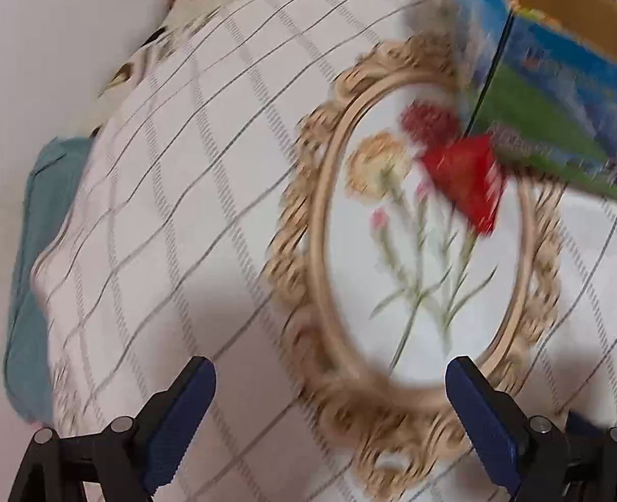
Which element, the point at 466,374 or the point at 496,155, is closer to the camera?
the point at 466,374

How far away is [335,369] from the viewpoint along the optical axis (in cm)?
18.2

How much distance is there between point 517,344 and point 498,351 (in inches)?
0.61

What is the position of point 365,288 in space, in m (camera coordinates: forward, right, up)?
(0.193, 0.036, -0.024)

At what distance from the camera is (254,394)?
186mm

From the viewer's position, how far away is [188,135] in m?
0.250

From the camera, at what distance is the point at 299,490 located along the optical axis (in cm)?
16.5

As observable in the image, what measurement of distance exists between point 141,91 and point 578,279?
477 millimetres

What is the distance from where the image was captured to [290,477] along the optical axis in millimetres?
169

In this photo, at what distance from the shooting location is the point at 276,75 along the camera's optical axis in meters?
0.246

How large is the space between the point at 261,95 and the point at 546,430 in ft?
0.919

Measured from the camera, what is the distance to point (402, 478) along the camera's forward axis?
158 mm

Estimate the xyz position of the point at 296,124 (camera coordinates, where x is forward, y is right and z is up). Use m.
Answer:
(0.228, -0.011, 0.097)

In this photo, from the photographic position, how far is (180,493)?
0.177m

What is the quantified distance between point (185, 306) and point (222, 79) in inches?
8.29

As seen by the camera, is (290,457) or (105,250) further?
(105,250)

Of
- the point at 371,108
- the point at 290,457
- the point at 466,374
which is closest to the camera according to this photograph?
the point at 466,374

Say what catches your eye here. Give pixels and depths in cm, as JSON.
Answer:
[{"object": "cloth", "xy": [173, 229], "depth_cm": 22.7}]
